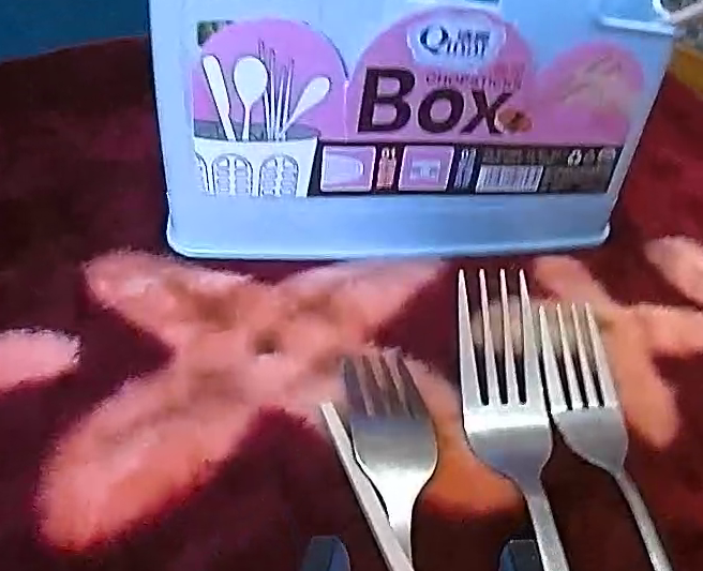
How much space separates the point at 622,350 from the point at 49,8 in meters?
0.72

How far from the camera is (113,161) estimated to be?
30.6 cm

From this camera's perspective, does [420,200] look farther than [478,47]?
Yes

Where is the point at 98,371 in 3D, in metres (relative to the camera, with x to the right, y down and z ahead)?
(-0.081, 0.025, 0.197)

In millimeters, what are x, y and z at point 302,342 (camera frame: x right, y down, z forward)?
(-16, 18, 213)

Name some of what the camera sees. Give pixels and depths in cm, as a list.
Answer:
- thin chopstick (403, 566): 15.1 cm
- light blue utensil box (403, 75): 21.0 cm

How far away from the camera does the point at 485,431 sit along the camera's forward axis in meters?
0.18

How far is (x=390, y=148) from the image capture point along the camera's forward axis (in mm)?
230

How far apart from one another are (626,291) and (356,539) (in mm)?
161

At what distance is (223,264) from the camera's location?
9.59 inches

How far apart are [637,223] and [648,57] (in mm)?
99

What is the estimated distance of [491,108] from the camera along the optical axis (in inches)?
8.77

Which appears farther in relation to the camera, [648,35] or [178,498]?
[648,35]

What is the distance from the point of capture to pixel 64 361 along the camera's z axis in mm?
200

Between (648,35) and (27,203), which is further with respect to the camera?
(27,203)

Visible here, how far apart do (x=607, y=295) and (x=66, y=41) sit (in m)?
0.71

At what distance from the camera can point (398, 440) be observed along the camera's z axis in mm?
177

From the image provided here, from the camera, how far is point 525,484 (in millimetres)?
169
